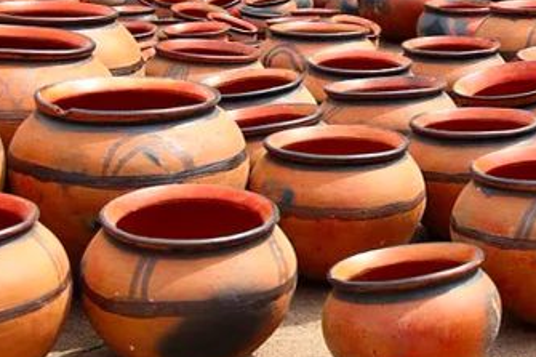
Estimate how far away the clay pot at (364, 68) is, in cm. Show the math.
Edge pixels: (309, 89), (408, 59)
Actual span ≈ 37.0 cm
Span in the image = √((408 − 309)² + (89 − 59)²) = 103 px
Focal length ≈ 1310 px
Distance from the camera = focal length × actual span ÷ span in the image = 1310 × 37.0 ÷ 103 = 470.6 cm
